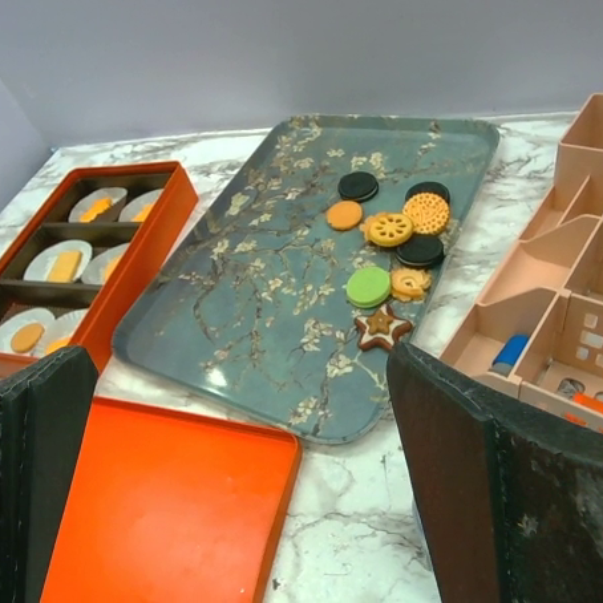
Using column numbers that increase to the right, is the column of the orange cookie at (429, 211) the bigger number compared with the orange lid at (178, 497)?
yes
Which way do you tap the orange lid, left or right in this view, to open the gap between it and the orange cookie?
left
If this image were a map with north pointing down, which of the orange cookie or the orange lid would lie further north?
the orange lid
Panning which way, left or right, would carry the orange box at (4, 294) out of view before it ever reaches the centre?
right
In normalised coordinates running from -1 at the left edge to +1 at the right edge, is the orange box at (4, 294)'s horizontal coordinate positive or negative?
negative
